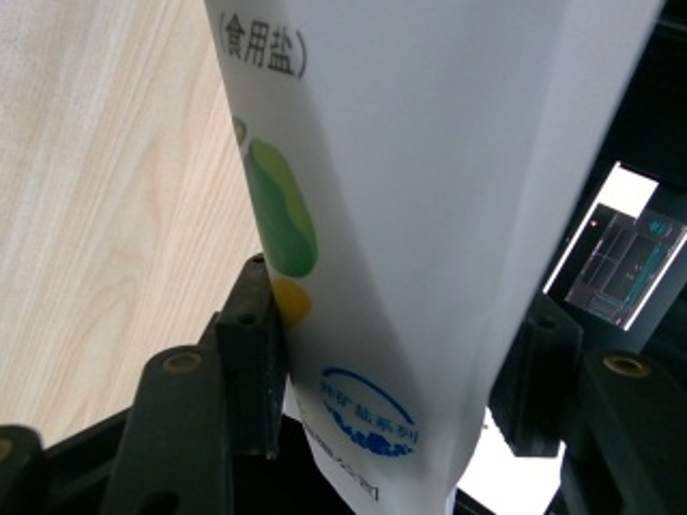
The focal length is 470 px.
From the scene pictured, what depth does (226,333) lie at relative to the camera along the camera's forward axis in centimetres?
7.7

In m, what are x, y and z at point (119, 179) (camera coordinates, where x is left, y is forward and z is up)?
(0.102, 0.210, 0.036)

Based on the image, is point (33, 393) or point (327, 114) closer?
point (327, 114)

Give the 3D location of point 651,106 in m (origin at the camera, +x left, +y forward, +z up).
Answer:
(-0.749, 1.142, 0.368)

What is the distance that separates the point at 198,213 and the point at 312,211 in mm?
216

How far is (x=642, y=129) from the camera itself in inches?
44.95

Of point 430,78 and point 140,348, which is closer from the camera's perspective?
point 430,78

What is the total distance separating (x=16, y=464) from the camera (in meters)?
0.053

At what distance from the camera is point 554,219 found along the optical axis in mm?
61

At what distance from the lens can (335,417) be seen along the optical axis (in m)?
0.090

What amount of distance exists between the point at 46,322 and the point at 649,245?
4.311ft

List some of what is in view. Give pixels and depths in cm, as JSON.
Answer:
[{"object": "lit screen", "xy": [630, 258], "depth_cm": 118.8}, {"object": "bag", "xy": [417, 215], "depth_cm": 6.3}]

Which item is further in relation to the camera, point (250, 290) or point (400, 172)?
point (250, 290)

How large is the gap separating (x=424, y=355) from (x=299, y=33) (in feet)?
0.161

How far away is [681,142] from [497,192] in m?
1.353

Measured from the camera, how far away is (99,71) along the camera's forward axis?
0.178 m

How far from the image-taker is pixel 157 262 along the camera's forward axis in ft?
0.846

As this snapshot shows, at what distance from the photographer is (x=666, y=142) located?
3.709 ft
